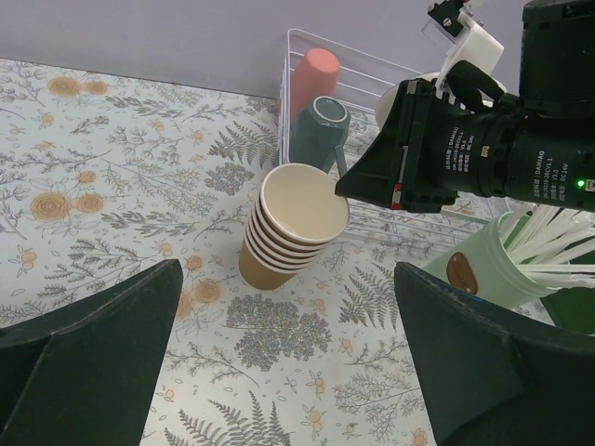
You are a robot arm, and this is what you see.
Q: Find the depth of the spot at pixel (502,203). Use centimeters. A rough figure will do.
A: Around 72 centimeters.
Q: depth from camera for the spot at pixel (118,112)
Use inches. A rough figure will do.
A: Around 20 inches.
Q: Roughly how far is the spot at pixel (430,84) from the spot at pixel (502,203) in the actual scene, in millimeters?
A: Around 570 millimeters.
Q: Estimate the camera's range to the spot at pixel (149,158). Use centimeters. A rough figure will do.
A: Around 49 centimeters.
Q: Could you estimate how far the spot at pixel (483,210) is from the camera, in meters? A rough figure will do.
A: Around 0.69 meters.
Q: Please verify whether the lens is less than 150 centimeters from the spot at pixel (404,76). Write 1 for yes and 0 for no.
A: 1
